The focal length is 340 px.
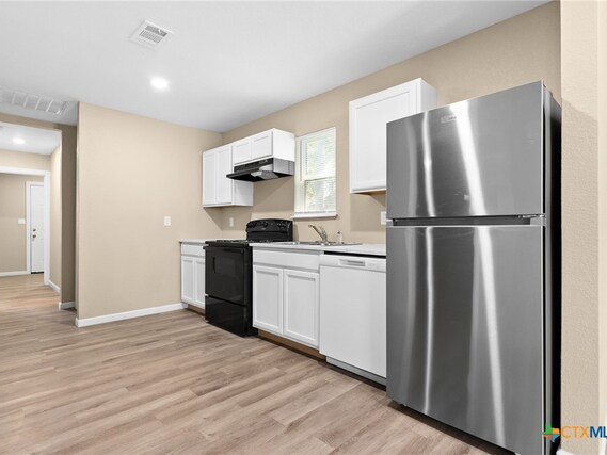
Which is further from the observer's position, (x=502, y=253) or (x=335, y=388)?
(x=335, y=388)

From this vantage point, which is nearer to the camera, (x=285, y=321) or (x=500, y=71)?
(x=500, y=71)

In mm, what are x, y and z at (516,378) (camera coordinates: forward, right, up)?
(1576, 954, -679)

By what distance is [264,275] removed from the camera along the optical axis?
10.7 feet

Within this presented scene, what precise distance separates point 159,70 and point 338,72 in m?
1.62

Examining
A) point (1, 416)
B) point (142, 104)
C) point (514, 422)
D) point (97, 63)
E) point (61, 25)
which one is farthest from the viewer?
point (142, 104)

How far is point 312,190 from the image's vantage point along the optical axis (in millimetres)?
3748

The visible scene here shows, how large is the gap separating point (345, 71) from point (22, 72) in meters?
2.93

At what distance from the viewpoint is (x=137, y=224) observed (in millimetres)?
4205

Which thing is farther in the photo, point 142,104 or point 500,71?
point 142,104

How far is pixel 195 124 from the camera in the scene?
182 inches

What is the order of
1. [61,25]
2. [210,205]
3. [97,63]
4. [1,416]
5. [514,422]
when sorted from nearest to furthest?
[514,422] → [1,416] → [61,25] → [97,63] → [210,205]

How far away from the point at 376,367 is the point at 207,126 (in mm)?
3839

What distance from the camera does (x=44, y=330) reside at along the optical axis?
3571 mm

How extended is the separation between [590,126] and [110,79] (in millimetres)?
3633

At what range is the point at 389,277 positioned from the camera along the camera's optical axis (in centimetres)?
203

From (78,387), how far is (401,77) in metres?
3.41

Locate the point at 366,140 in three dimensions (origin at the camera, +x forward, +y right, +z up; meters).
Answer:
(2.78, 0.50, 0.70)

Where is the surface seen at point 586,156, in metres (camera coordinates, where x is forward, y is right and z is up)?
(1.55, 1.24, 0.31)

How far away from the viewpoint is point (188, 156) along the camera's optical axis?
15.5 feet

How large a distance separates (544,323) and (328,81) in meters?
2.67

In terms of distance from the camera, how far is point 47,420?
6.22 ft

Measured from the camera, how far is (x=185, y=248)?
451 centimetres
